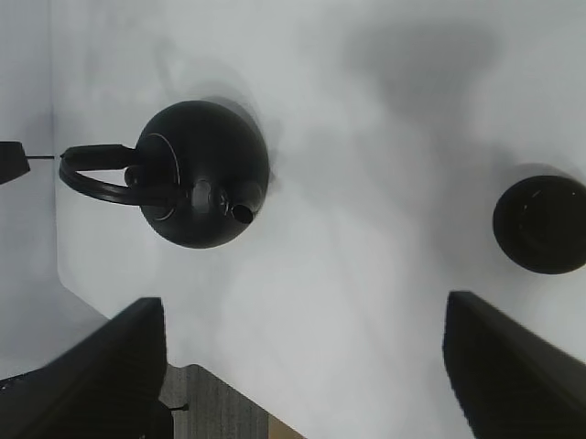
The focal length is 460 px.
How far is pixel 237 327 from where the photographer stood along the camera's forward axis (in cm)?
43.0

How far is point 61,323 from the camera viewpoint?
82.5 centimetres

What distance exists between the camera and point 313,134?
36.9 centimetres

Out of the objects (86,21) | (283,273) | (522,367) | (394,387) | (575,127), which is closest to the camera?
(522,367)

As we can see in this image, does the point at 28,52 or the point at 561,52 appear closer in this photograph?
the point at 561,52

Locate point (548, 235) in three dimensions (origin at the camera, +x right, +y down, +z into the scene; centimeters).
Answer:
(13.0, 1.6, 23.5)

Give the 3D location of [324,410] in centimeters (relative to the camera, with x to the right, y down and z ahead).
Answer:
(2.5, 16.2, 36.1)

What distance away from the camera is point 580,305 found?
0.25 m

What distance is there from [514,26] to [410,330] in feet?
0.66

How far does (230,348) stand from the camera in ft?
1.43

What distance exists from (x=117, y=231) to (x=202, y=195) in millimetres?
266

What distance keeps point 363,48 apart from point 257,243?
0.19 meters

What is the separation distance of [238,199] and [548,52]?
21.9cm

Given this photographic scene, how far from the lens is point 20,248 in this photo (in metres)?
0.77

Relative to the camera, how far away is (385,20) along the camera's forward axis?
0.33 m

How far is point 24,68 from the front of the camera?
2.348 ft

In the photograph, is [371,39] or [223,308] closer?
[371,39]

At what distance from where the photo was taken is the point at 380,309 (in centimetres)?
32.6

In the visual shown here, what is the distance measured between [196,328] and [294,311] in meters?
0.14

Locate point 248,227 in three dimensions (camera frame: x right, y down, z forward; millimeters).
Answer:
(-41, 22, 419)

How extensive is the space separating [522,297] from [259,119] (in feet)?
0.82

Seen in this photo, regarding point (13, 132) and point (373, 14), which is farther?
point (13, 132)

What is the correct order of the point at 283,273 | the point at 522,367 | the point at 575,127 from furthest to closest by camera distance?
the point at 283,273 → the point at 575,127 → the point at 522,367
